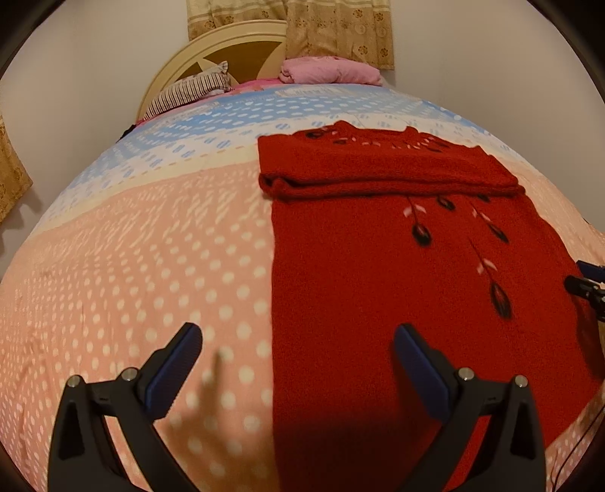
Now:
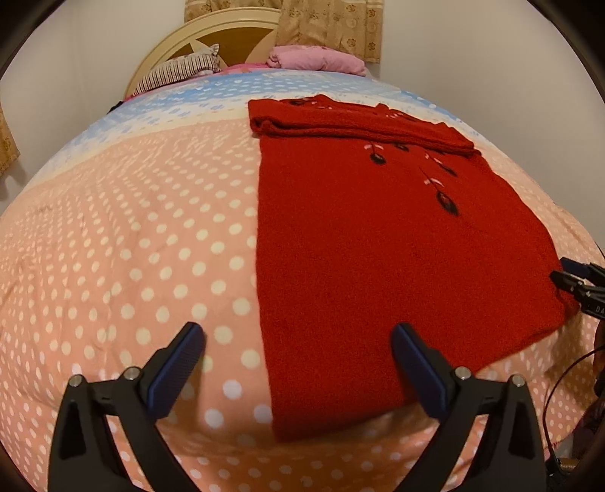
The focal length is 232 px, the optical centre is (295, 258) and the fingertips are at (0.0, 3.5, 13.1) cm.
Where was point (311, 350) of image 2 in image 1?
out of view
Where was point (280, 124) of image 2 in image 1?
[295, 182]
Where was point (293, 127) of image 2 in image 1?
[311, 185]
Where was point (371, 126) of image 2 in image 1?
[408, 175]
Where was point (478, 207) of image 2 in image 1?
[530, 293]
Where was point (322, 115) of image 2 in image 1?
[347, 162]
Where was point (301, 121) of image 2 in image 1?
[321, 174]
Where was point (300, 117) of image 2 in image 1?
[319, 167]
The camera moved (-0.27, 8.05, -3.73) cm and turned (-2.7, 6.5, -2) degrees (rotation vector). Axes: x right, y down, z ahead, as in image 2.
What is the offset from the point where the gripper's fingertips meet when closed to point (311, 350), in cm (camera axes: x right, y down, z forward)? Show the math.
Match in image 1: out of view, so can't triangulate
Estimated depth ~ 10.5 cm
Right of the camera ~ 0.8 cm
Down from the camera ~ 4.4 cm
Offset = (right, down, depth) - fingertips = (0.8, 4.4, 10.5) - (0.0, 3.5, 13.1) = (0.8, 0.9, -2.6) cm
Between the fingers? maybe
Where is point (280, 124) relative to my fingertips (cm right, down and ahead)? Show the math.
Match in image 1: (295, 182)
Lens distortion: too large to triangulate
Estimated depth ~ 25.1 cm
Right of the camera ~ -1.8 cm
Down from the camera ~ -16.5 cm
Offset = (right, down, depth) - fingertips = (-1.8, -16.5, 25.1) - (0.0, 3.5, 13.1) = (-1.8, -20.0, 12.0) cm
Between the fingers? no
